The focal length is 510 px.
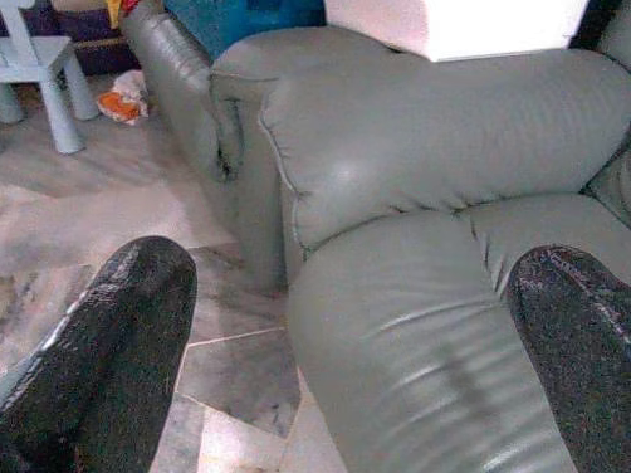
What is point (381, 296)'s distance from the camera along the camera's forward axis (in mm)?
556

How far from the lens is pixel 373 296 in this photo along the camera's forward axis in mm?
558

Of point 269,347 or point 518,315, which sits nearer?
point 518,315

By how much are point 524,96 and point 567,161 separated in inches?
4.78

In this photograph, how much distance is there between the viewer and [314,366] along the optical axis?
23.32 inches

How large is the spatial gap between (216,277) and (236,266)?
0.193ft

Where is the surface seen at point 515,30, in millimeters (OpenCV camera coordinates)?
(304, -311, 763)

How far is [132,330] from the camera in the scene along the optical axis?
7.3 centimetres

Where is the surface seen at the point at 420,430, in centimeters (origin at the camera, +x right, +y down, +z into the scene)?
(9.4, 17.4, 45.8)

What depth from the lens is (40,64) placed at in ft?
4.788

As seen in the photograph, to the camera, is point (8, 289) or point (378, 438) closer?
point (378, 438)

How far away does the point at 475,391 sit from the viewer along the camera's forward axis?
0.470 meters

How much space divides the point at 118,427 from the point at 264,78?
735mm

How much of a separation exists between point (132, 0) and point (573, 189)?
1360mm

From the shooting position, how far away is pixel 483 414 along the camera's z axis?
17.81 inches

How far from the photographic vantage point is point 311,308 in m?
0.603

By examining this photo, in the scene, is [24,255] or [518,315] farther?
[24,255]

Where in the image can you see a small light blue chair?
(5, 23)
